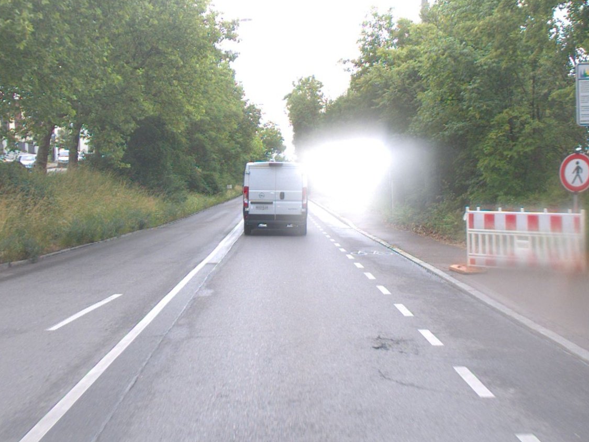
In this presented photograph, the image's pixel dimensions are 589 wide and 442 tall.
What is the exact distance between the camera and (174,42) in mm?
37724

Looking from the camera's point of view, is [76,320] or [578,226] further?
[578,226]

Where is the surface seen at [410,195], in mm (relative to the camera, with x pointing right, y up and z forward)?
(4436, 948, 32264)

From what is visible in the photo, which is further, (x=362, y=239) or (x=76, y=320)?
(x=362, y=239)

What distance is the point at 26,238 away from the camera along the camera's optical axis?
18.4 metres

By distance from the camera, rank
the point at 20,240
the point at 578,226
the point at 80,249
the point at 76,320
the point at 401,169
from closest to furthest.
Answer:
1. the point at 76,320
2. the point at 578,226
3. the point at 20,240
4. the point at 80,249
5. the point at 401,169

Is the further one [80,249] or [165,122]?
[165,122]

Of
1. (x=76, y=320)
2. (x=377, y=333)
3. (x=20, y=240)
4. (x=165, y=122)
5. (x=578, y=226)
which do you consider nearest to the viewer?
(x=377, y=333)

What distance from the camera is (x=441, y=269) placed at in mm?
14816

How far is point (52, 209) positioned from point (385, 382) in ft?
61.9

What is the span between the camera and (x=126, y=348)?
26.3ft

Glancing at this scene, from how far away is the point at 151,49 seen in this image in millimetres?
36214

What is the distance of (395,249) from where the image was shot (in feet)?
63.4

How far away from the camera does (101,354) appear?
308 inches

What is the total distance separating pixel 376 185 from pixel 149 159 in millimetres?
13215

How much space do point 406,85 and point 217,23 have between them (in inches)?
465

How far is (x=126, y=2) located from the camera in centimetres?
2262

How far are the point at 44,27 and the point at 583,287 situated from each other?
12.5 metres

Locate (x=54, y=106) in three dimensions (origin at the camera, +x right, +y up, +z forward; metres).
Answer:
(-7.54, 3.43, 26.51)

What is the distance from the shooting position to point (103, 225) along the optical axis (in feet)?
80.3

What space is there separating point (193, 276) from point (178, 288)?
5.45ft

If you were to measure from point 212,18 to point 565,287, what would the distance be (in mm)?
28583

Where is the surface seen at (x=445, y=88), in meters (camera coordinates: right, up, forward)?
(4.34, 3.62, 24.10)
